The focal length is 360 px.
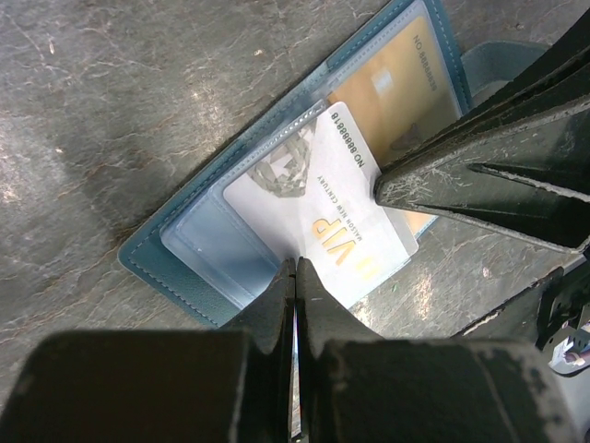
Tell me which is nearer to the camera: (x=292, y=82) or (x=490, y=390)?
(x=490, y=390)

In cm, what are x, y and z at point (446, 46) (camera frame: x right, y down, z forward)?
(6.3, -7.6, 15.4)

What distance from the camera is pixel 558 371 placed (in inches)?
14.62

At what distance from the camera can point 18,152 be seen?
101 mm

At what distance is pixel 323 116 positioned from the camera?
131 millimetres

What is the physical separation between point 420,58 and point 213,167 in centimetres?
9.6

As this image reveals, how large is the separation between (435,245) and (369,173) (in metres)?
0.084

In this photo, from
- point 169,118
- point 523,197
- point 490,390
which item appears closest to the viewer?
point 490,390

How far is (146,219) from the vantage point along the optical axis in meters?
0.124

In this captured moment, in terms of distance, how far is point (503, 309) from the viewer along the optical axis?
27.4 centimetres

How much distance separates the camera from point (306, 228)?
0.146 metres

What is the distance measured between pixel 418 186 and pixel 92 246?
0.118 meters

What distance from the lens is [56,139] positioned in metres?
0.104

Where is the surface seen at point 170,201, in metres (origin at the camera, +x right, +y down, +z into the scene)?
(-0.045, -0.007, 0.124)

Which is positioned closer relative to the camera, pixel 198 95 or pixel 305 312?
pixel 305 312

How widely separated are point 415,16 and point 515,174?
7.3 centimetres

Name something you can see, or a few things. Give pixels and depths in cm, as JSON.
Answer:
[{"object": "pale card", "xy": [318, 213], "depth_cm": 14.5}]

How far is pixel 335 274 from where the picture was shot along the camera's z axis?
0.535 ft
